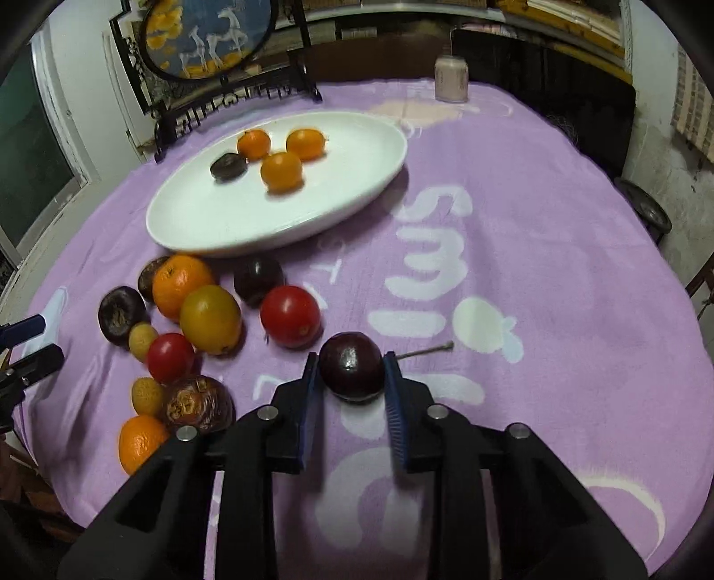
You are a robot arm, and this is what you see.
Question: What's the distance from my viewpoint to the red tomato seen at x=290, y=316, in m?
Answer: ~0.125 m

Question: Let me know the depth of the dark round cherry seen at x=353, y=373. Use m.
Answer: ~0.107 m

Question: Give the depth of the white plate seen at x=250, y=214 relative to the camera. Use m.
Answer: ~0.213 m

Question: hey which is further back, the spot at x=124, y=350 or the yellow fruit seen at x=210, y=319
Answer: The spot at x=124, y=350

